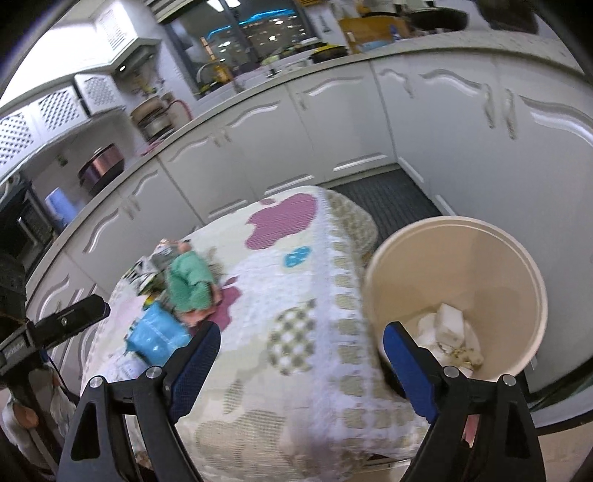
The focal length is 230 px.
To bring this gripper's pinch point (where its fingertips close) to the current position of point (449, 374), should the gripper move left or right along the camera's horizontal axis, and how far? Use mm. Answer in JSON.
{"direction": "right", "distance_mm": 56}

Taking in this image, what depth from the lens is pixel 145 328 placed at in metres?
0.23

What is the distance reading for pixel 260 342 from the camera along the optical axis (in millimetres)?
214

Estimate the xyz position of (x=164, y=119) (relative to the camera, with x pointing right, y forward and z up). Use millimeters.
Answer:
(-1059, 1319, 1141)

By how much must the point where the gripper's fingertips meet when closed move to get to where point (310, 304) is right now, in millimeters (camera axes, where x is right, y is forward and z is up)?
(11, 92, -4)

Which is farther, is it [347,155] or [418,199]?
[347,155]

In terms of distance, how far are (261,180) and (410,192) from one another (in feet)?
2.88

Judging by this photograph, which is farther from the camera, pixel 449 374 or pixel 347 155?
pixel 347 155

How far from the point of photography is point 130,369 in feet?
0.73

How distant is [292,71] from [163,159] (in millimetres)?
942

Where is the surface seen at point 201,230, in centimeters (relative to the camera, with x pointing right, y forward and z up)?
(-20.2, 44.6, 6.9)

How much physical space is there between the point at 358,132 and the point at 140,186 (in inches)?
49.71

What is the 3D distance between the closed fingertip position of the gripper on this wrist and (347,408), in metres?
0.08

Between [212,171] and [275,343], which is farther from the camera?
[212,171]

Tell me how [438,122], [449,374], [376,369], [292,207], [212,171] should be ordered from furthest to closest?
[212,171], [438,122], [292,207], [376,369], [449,374]

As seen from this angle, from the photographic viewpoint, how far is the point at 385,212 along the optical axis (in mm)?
1038

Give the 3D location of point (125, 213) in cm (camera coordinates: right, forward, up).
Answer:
(-86.4, 88.5, 25.2)

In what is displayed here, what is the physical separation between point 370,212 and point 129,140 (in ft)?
6.26

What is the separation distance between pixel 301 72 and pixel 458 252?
3.657 feet

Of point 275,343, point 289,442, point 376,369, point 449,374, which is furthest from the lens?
point 275,343

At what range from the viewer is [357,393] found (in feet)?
0.49

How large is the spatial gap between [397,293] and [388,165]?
3.780 feet

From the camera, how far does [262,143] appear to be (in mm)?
1164

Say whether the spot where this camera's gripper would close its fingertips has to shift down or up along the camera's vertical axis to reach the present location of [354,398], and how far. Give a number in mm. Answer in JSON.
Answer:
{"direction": "down", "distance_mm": 65}

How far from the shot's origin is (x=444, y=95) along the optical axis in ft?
1.38

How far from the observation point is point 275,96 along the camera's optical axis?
3.161 ft

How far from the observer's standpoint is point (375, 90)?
0.91m
